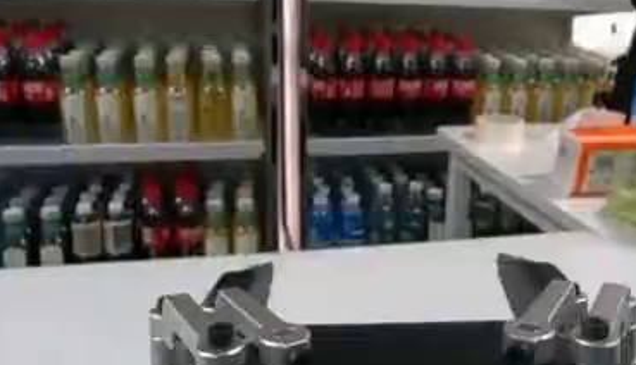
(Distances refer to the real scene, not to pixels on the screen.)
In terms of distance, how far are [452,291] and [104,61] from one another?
1.01 meters

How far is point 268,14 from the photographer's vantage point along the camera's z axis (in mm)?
1170

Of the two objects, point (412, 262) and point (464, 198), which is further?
point (464, 198)

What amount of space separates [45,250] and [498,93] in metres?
1.14

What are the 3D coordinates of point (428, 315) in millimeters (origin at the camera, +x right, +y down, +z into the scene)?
(100, 119, 509)

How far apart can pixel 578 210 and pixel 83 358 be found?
0.62 meters

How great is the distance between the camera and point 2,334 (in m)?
0.48

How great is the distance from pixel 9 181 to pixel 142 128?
416mm

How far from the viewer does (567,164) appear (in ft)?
2.70

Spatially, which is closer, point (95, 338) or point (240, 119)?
point (95, 338)

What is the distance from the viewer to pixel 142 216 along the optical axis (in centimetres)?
136.8

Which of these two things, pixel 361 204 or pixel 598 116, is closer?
pixel 598 116

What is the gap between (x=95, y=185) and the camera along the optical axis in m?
1.49

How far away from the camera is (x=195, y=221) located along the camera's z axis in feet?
4.53

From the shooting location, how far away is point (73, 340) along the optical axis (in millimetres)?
478

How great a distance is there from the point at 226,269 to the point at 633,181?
60.8 centimetres

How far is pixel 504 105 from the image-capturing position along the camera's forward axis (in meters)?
1.42

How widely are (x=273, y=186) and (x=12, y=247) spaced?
0.59m

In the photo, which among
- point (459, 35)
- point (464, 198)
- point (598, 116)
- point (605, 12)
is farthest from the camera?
point (459, 35)

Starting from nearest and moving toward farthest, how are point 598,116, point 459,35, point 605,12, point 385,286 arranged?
1. point 385,286
2. point 598,116
3. point 605,12
4. point 459,35

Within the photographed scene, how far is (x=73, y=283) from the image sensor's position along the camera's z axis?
1.847ft

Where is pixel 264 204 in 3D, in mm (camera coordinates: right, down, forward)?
(-128, 52, 1442)

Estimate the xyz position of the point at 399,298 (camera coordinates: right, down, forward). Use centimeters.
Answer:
(7.7, 10.8, 53.5)
